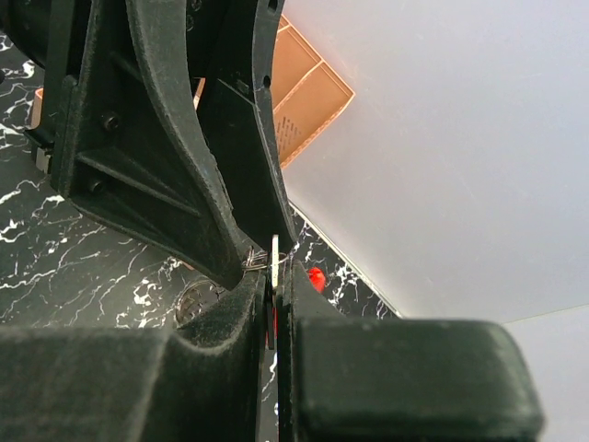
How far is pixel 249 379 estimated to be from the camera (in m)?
0.079

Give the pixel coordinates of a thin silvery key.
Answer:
(275, 253)

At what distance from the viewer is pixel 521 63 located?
0.537 meters

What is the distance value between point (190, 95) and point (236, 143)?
0.047m

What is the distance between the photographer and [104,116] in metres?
0.129

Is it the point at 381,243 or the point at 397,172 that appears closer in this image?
the point at 397,172

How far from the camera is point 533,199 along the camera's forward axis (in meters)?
0.627

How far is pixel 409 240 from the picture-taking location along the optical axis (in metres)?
0.781

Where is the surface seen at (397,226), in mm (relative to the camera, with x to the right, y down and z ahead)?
(218, 4, 775)

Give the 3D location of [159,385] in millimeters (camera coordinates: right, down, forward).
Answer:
(-13, 15, 34)

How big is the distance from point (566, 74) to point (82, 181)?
0.644 metres

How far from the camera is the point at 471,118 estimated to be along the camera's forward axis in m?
0.605

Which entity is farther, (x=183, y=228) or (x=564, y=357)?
(x=564, y=357)

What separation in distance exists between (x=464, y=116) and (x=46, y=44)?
2.028 feet

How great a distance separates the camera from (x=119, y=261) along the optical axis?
539 millimetres

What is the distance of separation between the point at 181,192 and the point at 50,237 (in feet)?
1.532

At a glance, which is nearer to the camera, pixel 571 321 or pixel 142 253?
pixel 142 253

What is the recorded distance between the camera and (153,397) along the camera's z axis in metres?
0.032
